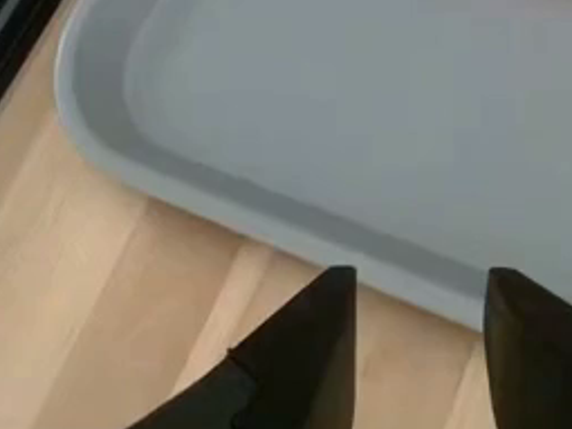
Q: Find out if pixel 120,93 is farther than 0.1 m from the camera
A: Yes
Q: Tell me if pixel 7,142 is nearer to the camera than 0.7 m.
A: Yes
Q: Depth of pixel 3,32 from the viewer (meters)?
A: Around 0.359 m.
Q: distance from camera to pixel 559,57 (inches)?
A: I'd estimate 10.8 in.
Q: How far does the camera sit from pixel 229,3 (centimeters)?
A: Depth: 33.3 cm.
